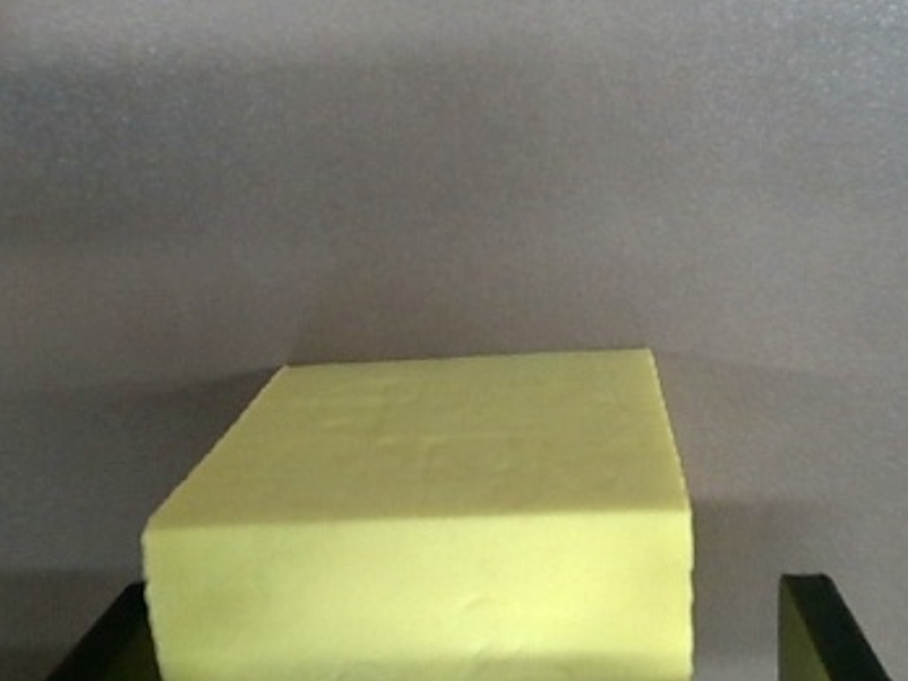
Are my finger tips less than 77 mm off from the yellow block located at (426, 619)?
Yes
